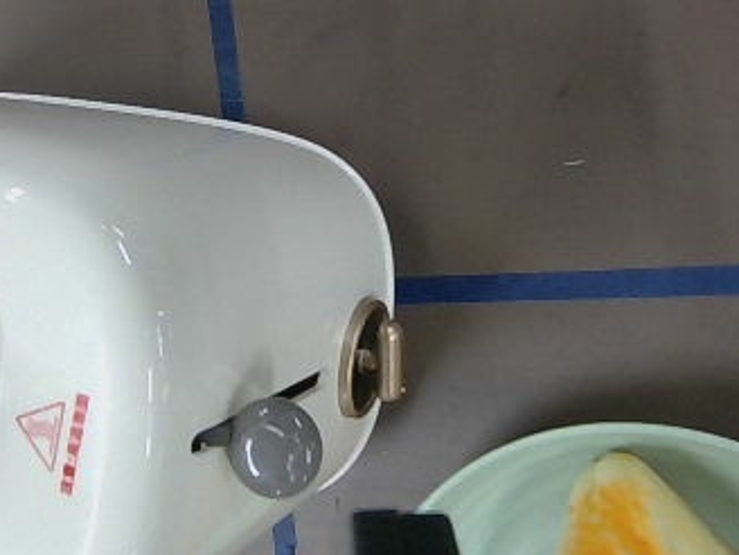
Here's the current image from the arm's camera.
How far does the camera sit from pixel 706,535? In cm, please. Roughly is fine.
About 35 centimeters from the camera.
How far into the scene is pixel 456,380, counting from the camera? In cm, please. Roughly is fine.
It's roughly 39 centimeters from the lens.
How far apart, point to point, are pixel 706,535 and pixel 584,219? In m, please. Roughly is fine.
Around 0.11 meters, point to point.
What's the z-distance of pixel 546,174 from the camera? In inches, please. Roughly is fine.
It's 14 inches away.
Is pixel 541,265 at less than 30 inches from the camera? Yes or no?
yes
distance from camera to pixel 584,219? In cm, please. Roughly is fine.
Depth: 36 centimeters.
